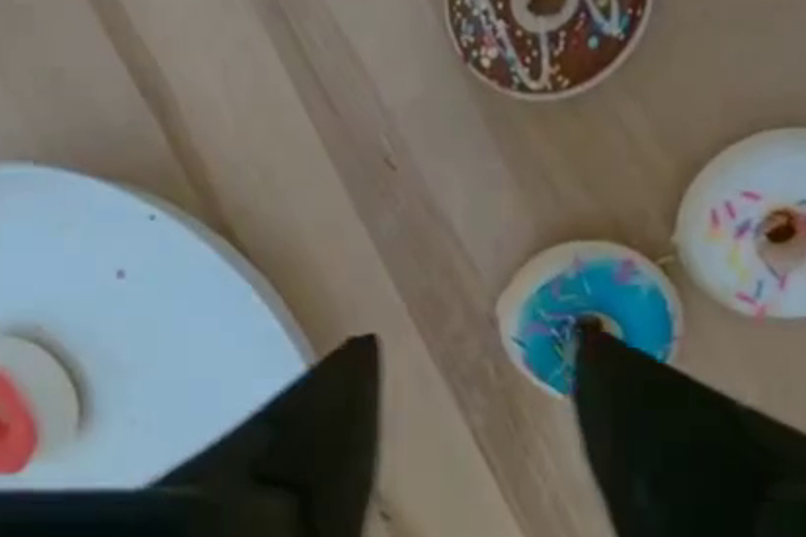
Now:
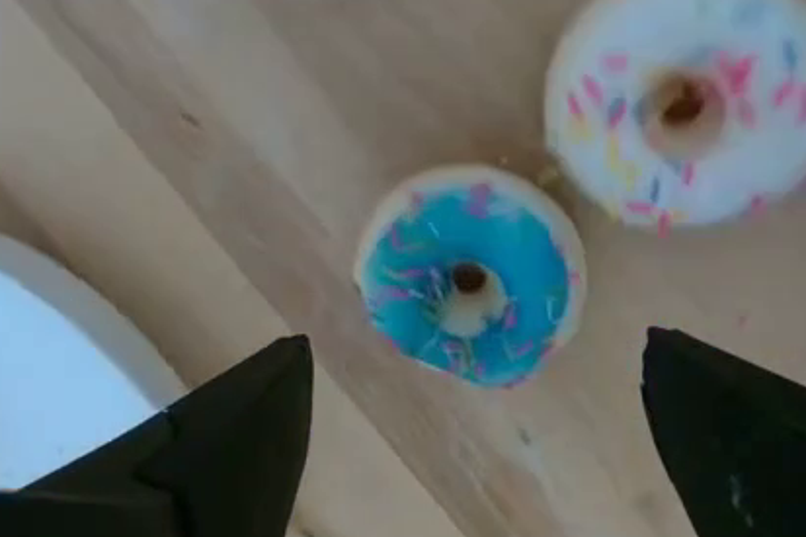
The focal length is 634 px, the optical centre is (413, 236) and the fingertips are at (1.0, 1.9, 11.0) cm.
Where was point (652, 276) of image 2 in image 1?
[738, 349]
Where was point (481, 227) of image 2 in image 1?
[620, 291]
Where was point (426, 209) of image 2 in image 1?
[584, 272]
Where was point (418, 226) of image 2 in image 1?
[575, 283]
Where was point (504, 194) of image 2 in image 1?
[642, 270]
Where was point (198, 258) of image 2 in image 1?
[361, 271]
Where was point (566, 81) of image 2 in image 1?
[709, 199]
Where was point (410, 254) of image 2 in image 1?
[563, 302]
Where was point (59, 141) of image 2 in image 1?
[272, 160]
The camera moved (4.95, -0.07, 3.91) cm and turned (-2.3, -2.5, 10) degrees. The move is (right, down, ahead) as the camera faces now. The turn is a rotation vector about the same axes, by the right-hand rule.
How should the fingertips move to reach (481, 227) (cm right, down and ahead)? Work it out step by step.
Same point in image 1: (620, 291)
Lens distortion: small
With the camera's turn undone = (620, 291) rotated by (2.3, 2.5, -10) degrees = (655, 227)
Shift in x = 655 - 481 = 174 px
Pixels from centre = 655 - 413 = 242 px
Depth = (focal length * move right - pixels from centre * move ahead) / shift = (634 * 4.95 - 242 * 3.91) / 174 = (3138.3 - 946.22) / 174 = 2192.08 / 174 = 12.6 cm
Right of the camera = (x - centre x) * depth / focal length = (481 - 413) * 12.6 / 634 = 1.4 cm
Down from the camera = (y - centre y) * depth / focal length = (227 - 236) * 12.6 / 634 = -0.2 cm
Offset = (right, down, depth) - fingertips = (1.4, -0.2, 12.6) - (1.0, 1.9, 11.0) = (0.4, -2.1, 1.6) cm
Between the fingers? no
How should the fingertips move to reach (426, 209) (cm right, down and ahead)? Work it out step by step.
Same point in image 1: (584, 272)
Lens distortion: small
With the camera's turn undone = (584, 272) rotated by (2.3, 2.5, -10) degrees = (615, 214)
Shift in x = 615 - 426 = 189 px
Pixels from centre = 615 - 413 = 202 px
Depth = (focal length * move right - pixels from centre * move ahead) / shift = (634 * 4.95 - 202 * 3.91) / 189 = (3138.3 - 789.82) / 189 = 2348.48 / 189 = 12.4 cm
Right of the camera = (x - centre x) * depth / focal length = (426 - 413) * 12.4 / 634 = 0.3 cm
Down from the camera = (y - centre y) * depth / focal length = (209 - 236) * 12.4 / 634 = -0.5 cm
Offset = (right, down, depth) - fingertips = (0.3, -0.5, 12.4) - (1.0, 1.9, 11.0) = (-0.7, -2.4, 1.4) cm
Between the fingers? no
